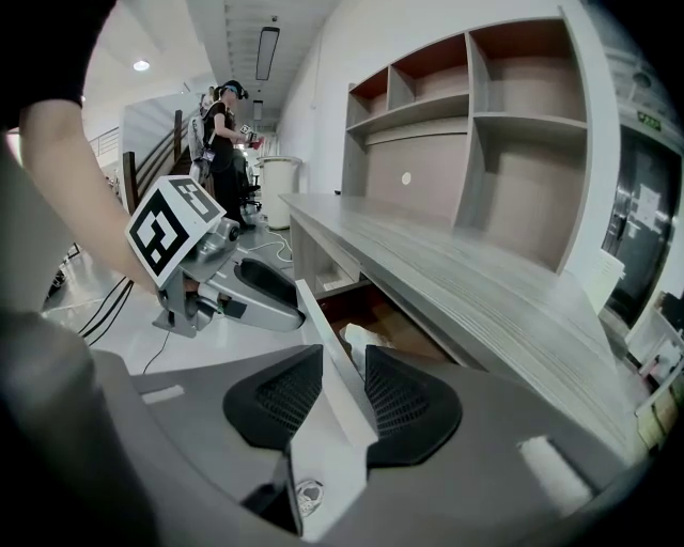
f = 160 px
### Next, the distance between the desk drawer at pixel (390, 321) and the point at (297, 144). Roughly is fine.
Roughly 254 cm in a straight line.

### How far away does the point at (455, 225) sit from the point where this was shot? Roughly is fine.
34 cm.

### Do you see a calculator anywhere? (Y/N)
N

### Could you estimate how far the point at (425, 263) is from the camera? Roughly is fine.
I'd say 13 cm.

